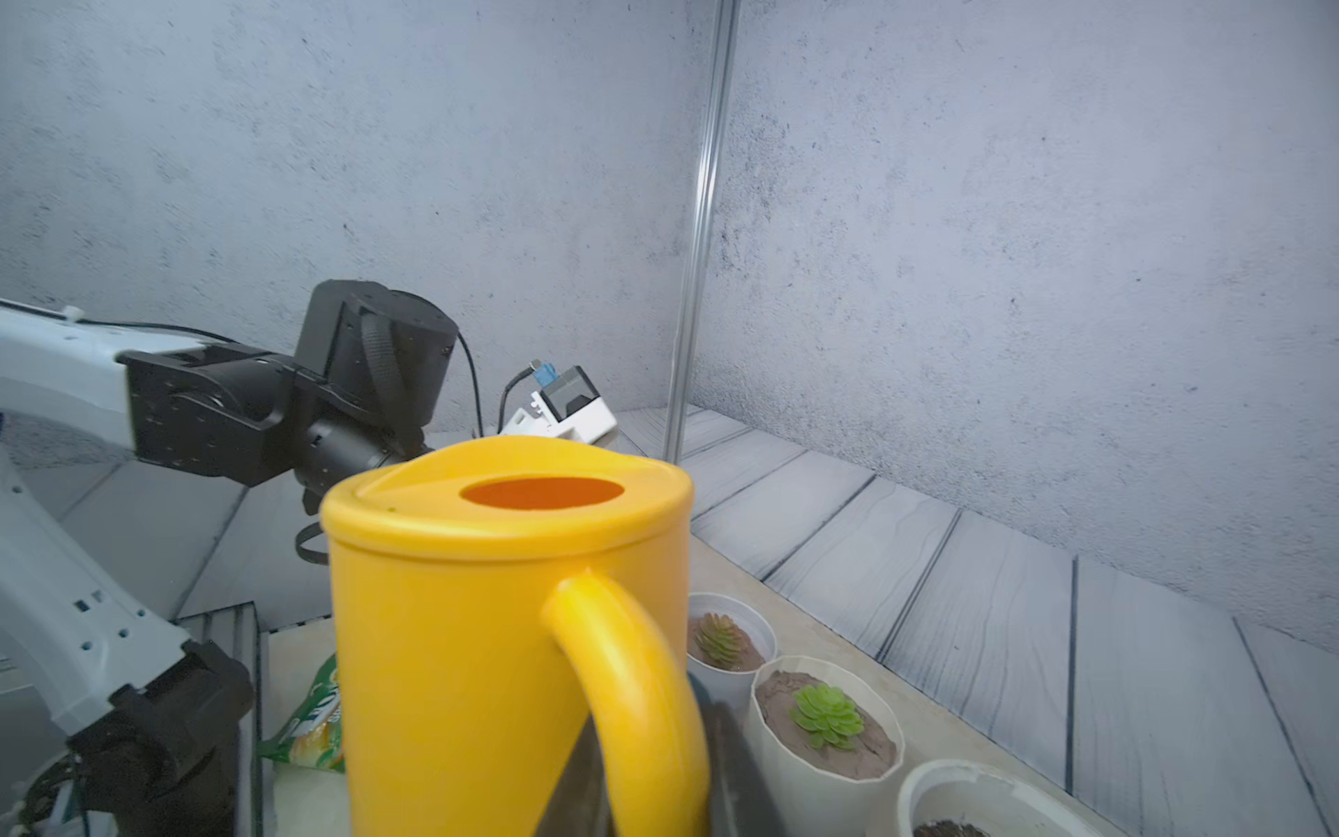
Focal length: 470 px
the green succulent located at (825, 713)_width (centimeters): 6.1
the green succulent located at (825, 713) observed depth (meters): 0.415
